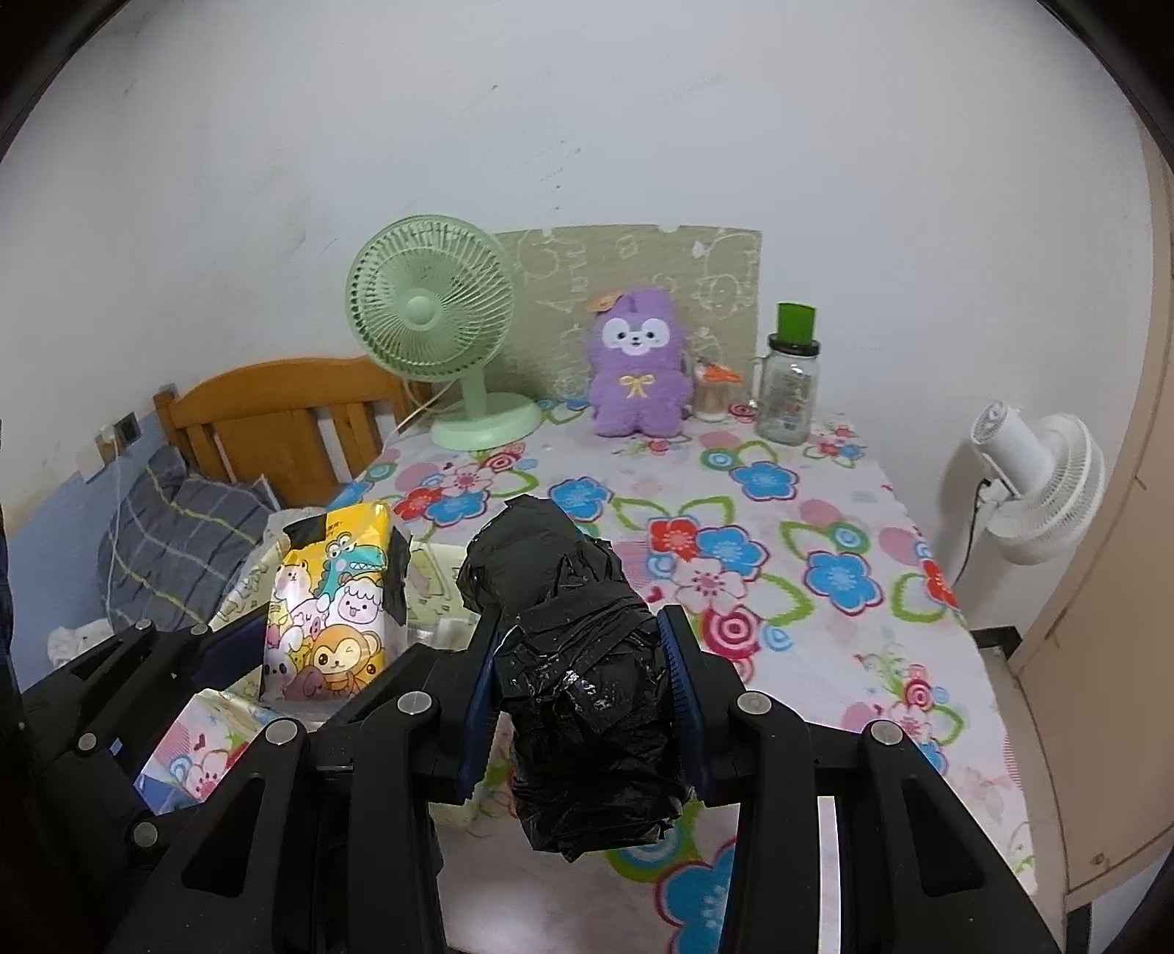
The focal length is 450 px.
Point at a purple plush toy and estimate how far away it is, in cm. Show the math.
Position in the image: (642, 389)
Opposite edges: (590, 362), (682, 362)
Span in pixels = 682 - 590 = 92 px
Real span: about 12.7 cm
Depth = focal length * real span / span in pixels = 450 * 12.7 / 92 = 62.1 cm
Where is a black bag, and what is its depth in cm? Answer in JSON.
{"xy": [580, 674], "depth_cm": 9.6}
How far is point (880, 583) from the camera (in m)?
0.35
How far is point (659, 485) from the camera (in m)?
0.51
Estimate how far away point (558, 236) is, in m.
0.60
